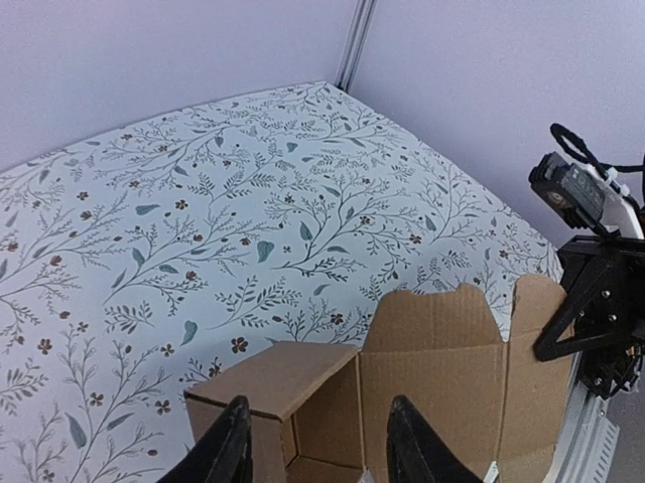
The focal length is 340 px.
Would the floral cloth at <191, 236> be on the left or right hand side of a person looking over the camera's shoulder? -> left
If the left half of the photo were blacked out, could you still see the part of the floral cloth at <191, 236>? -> no
